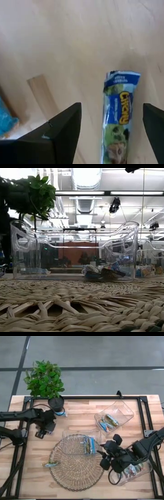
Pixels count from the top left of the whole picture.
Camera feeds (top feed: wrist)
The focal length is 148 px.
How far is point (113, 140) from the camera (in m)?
0.144
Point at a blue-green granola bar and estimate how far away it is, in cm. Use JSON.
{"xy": [120, 115], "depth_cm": 13.5}
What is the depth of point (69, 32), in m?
0.148
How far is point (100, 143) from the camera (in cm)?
17.4
